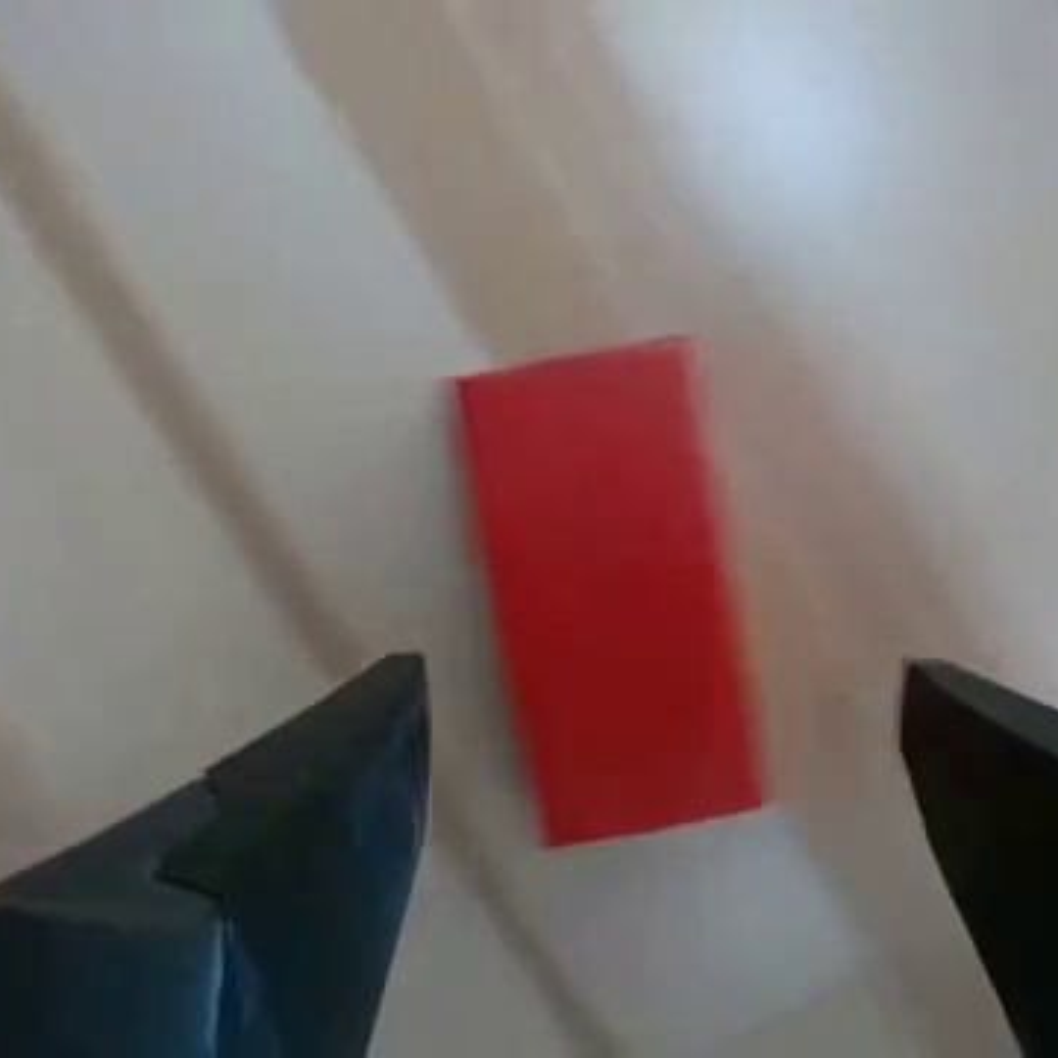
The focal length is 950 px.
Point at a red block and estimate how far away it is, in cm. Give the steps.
Location: (583, 430)
Edge pixels: (495, 613), (724, 574)
Span in the image = √((724 - 495)² + (613 - 574)²) = 232 px
True span ≈ 2.9 cm
Depth = focal length · true span / span in the image = 950 · 2.9 / 232 = 11.9 cm
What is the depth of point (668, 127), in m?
0.124
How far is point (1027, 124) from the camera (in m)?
0.122
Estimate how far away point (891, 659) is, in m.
0.131
